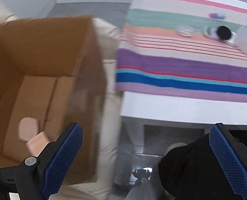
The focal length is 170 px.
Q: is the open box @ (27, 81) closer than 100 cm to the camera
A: Yes.
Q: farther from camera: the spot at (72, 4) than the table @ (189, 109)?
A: Yes.
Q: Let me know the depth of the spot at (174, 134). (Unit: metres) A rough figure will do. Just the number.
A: 0.80
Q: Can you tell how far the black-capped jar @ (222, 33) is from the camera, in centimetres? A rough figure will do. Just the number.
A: 43
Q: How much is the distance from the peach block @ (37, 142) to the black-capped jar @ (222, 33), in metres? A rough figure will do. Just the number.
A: 0.57
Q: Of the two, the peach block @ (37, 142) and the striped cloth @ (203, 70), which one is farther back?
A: striped cloth
